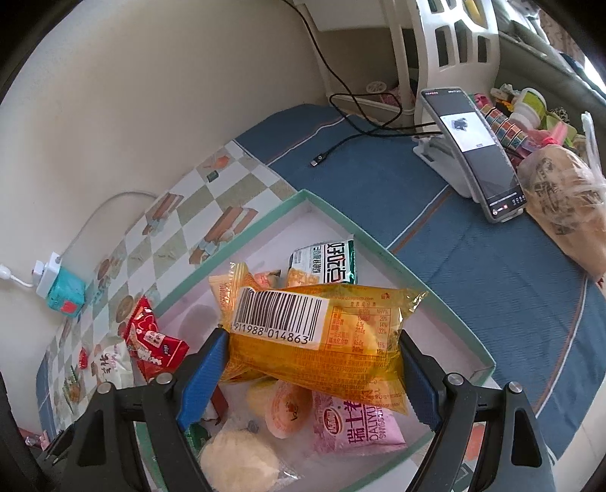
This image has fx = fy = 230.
Relative to the barcode label at (x=281, y=316), how far back does the jelly cup at (x=288, y=413) sit, in centimeters? A rough figure will do. Digits only.
Answer: 3
Estimate the camera's range to the green-and-white packet at (x=326, y=261). Give it in centimeters. A rough figure will do. Digits only.
Answer: 18
Work out how far the spot at (x=188, y=385) is from the camera's viewpoint. Give it in centimeters. A rough figure will do. Digits only.
Answer: 7
